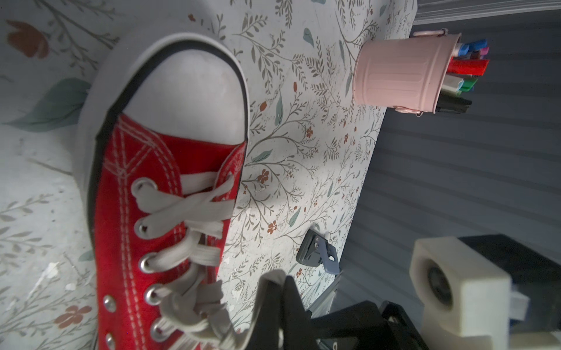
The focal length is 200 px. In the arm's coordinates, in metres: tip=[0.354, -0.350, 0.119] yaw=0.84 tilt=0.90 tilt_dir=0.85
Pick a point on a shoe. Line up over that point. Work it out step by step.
Shoe: at (162, 137)
Where the gripper would land: (222, 241)
Offset right in the picture ≈ -0.016 m
Offset up in the picture ≈ 0.064 m
Picture right, in the arm's axes = (cos(yaw), sin(yaw)) = (cos(0.84), sin(0.84)) = (0.667, 0.745)
Picture up, in the arm's axes = (-sin(yaw), cos(yaw)) = (-0.745, 0.667)
Move = offset right × picture right + offset up × picture up = -0.016 × (0.667, 0.745) + 0.064 × (-0.745, 0.667) = (-0.058, 0.031) m
Target = tip + move = (0.354, -0.350) + (-0.058, 0.031) = (0.296, -0.319) m
Distance to move = √((-0.058)² + 0.031²) = 0.066 m
Already lined up (within 0.02 m)? 0.066 ≥ 0.02, so no
